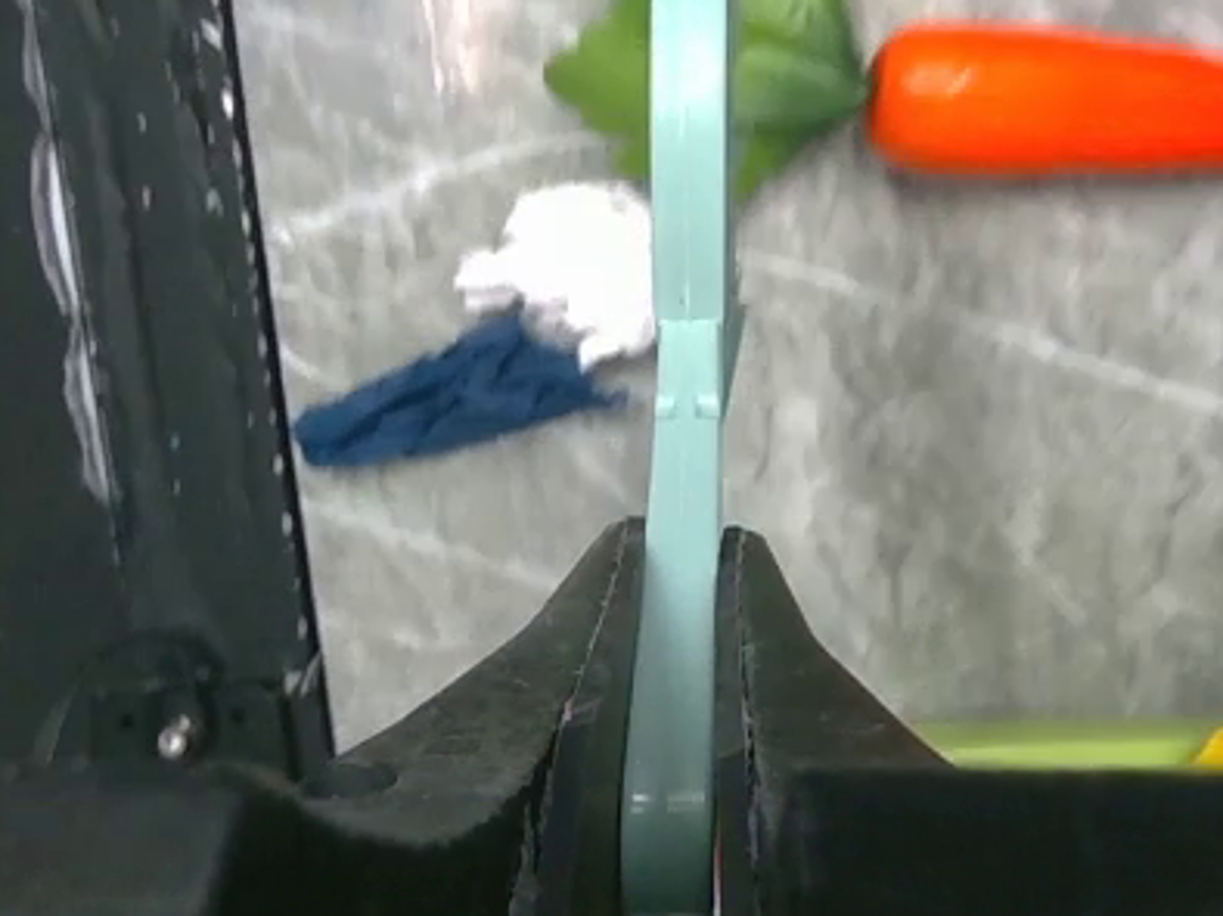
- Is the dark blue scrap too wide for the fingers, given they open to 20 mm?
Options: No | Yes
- Yes
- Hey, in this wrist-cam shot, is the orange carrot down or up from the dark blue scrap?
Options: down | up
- up
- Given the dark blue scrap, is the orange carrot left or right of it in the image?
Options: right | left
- right
